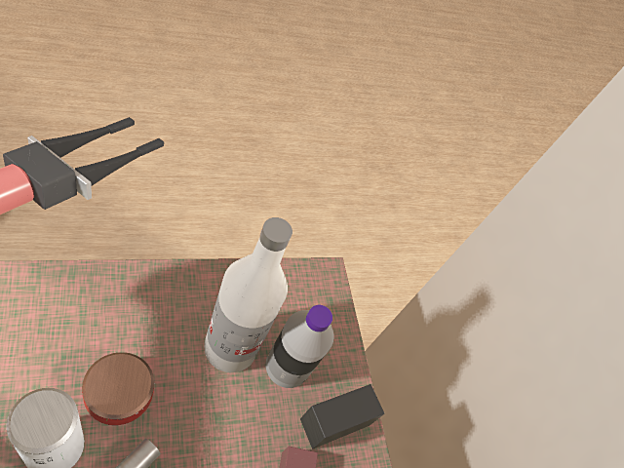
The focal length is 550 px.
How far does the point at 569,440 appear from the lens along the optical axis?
2.448ft

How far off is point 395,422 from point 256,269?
786 mm

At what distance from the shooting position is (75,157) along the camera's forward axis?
1879 millimetres

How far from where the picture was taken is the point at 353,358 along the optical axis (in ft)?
2.716

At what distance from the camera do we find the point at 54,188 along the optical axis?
57.2cm

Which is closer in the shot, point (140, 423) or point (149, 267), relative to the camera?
point (140, 423)

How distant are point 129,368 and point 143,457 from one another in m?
0.110

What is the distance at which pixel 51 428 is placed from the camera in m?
0.555

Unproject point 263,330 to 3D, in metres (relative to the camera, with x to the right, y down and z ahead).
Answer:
(-0.058, 0.116, 0.665)

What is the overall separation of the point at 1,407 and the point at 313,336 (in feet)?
1.263

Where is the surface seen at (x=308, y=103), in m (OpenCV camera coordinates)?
(-0.015, -0.557, 2.355)

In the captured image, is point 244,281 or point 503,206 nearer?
point 244,281

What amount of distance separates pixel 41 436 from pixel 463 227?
188.1 cm

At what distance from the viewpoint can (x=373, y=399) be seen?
0.736 m

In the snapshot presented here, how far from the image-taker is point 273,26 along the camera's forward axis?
101.88 inches

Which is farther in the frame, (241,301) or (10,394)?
(10,394)

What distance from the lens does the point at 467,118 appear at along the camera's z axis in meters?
2.605
